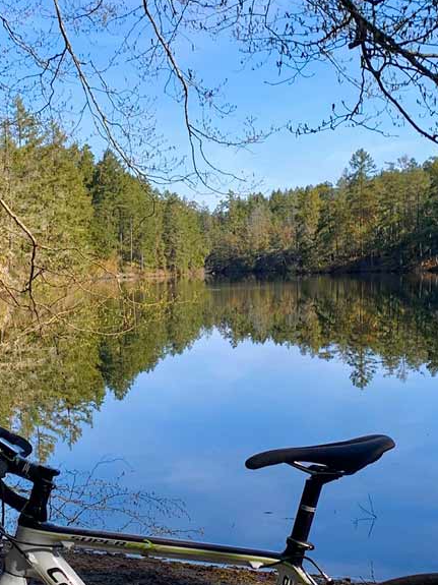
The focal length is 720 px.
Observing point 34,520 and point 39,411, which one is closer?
point 34,520

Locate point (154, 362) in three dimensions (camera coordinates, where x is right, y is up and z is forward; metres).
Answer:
(-1.53, -1.64, 17.16)

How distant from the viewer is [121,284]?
4478 millimetres

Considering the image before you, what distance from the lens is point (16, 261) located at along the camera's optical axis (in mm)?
4178

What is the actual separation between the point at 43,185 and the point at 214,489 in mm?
3727

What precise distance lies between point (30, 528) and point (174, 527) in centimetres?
497

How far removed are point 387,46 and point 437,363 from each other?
13.6m

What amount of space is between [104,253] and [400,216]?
4231cm

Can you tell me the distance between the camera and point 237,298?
1714 inches

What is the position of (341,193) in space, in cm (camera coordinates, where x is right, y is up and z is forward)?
(993, 805, 5878)

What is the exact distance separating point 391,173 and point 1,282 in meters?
48.7

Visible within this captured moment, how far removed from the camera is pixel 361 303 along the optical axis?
3411 cm

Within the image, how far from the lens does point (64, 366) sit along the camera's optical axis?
1480 cm

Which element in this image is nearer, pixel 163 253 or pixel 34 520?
pixel 34 520

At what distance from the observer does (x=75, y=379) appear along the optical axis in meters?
13.7

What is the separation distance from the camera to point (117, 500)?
7.08m

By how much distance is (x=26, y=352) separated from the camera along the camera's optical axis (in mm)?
15683

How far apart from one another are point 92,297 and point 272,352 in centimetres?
1473

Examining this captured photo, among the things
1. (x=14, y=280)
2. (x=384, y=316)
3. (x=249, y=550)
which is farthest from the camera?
(x=384, y=316)

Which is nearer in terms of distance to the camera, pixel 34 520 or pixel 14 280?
pixel 34 520

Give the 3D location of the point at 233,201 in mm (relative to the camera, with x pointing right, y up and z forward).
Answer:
(71, 467, 3700)

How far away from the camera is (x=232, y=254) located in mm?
64447

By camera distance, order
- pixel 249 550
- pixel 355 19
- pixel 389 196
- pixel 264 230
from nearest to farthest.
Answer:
pixel 249 550
pixel 355 19
pixel 389 196
pixel 264 230
